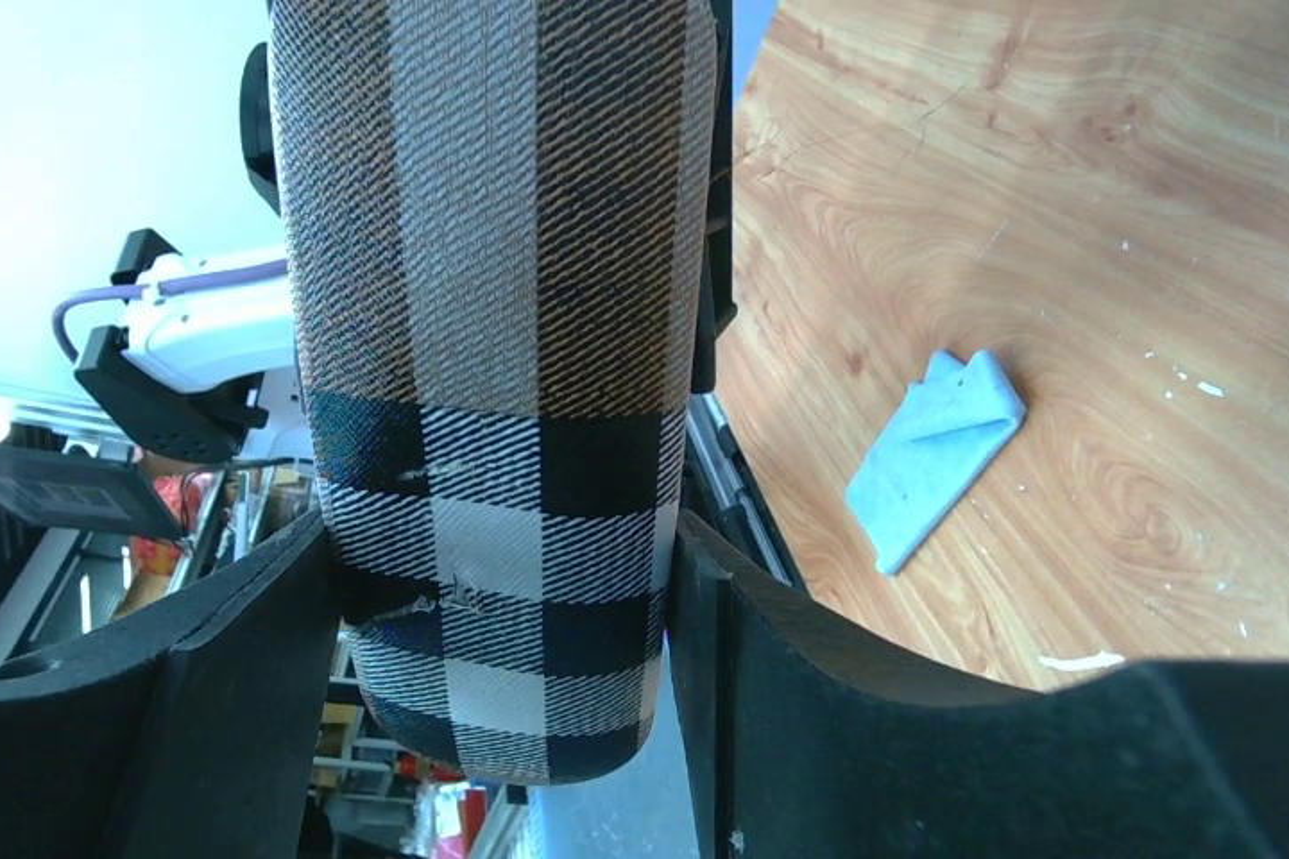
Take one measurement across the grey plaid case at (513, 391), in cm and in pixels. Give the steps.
Physical span ≈ 5.6 cm
Edges: (307, 391), (688, 391)
Span in pixels = 688 − 307 = 381 px
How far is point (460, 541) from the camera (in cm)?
11.7
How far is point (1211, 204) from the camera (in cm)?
26.9
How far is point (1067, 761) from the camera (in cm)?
3.0
